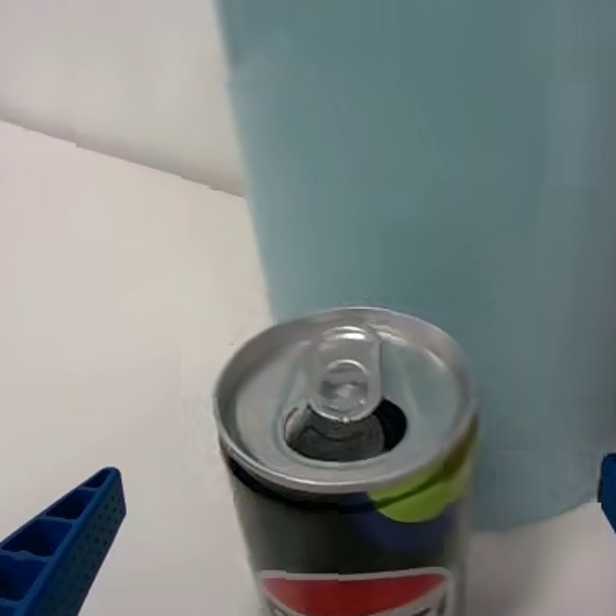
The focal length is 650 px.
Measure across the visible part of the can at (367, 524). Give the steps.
Physical span ≈ 4.6 cm
Edges: (248, 555), (466, 500)
Span in pixels = √((466 - 248)² + (555 - 500)²) = 225 px
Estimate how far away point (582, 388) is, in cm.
19.0
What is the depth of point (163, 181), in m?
0.49
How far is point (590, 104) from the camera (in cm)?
13.8
